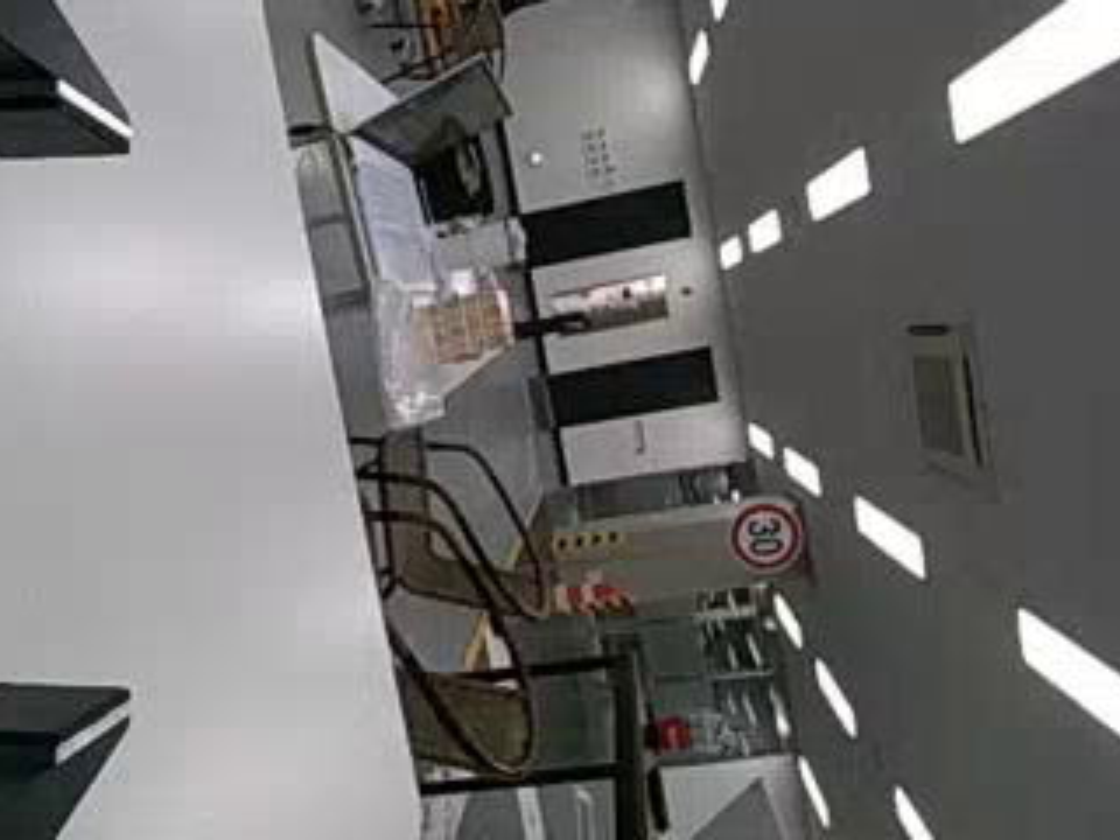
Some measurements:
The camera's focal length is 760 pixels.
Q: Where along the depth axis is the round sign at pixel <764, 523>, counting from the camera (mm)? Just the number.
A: 4758
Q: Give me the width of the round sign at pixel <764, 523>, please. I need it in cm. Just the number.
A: 42.8
